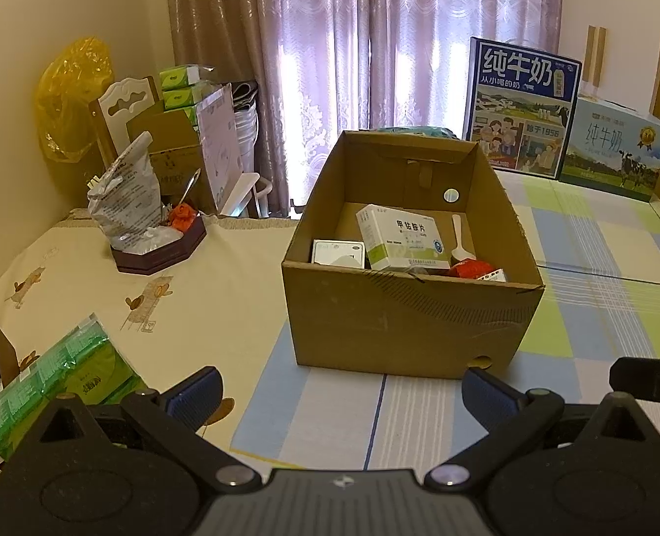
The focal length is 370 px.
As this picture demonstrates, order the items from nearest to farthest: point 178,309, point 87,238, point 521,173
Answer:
point 521,173
point 178,309
point 87,238

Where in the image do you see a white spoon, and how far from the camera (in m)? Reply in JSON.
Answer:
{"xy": [459, 241], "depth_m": 0.527}

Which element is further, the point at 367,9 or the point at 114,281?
the point at 367,9

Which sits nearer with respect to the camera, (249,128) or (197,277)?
(197,277)

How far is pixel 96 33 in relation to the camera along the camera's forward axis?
45.51 inches

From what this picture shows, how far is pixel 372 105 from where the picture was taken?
1586 millimetres

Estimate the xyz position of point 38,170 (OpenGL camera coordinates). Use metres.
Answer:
(-1.181, 0.403, -1.096)

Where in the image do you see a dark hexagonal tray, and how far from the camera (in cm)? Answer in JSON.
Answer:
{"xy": [159, 251], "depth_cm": 94.1}

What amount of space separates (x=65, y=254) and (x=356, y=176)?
1.10 m

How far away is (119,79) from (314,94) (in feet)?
3.21

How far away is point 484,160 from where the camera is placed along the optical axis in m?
0.47

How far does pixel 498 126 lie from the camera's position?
667 mm

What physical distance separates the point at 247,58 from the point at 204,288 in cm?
125.6

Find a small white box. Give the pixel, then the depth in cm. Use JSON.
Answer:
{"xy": [339, 251], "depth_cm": 38.7}

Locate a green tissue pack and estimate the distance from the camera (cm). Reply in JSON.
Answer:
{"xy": [66, 379], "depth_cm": 39.4}

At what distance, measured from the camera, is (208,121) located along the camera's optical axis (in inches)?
44.13

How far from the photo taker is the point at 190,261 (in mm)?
979

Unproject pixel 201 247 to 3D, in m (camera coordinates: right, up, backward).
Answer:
(-0.375, 0.060, -1.025)

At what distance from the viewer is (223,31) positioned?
149.7cm

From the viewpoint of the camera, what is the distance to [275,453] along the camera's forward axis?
294 millimetres

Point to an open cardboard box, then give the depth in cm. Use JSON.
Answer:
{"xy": [409, 325], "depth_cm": 30.2}

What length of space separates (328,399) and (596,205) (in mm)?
682
